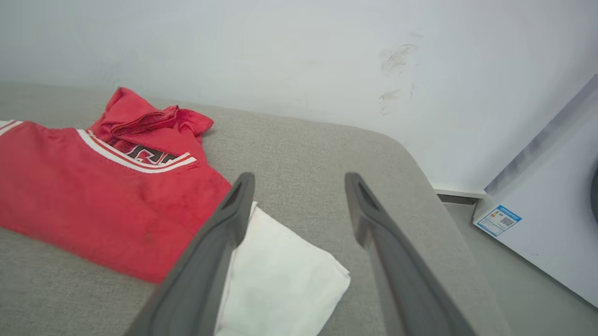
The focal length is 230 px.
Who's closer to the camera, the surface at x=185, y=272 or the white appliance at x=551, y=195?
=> surface at x=185, y=272
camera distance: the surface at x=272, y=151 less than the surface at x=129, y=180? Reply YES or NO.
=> NO
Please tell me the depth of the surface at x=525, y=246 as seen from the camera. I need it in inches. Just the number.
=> 27.5
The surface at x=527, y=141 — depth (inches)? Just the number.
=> 27.3
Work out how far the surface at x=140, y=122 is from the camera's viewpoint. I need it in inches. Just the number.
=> 11.1
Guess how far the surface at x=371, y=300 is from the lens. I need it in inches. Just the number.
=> 8.4
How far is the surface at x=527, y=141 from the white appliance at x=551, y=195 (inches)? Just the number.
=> 7.2
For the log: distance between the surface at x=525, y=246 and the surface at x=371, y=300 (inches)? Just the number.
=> 32.9
